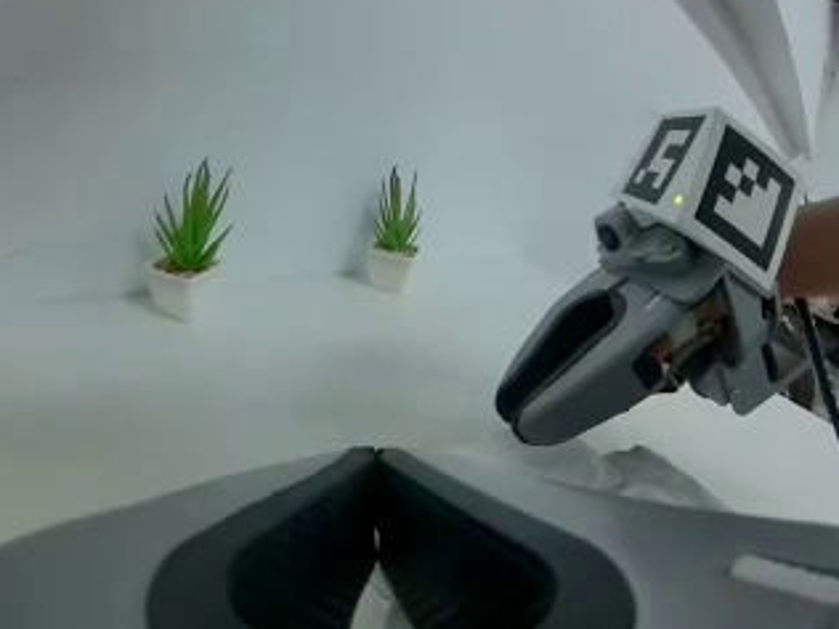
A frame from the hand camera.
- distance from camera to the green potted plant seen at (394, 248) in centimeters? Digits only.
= 44.5
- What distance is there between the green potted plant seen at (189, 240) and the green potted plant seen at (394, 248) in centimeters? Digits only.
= 21.7
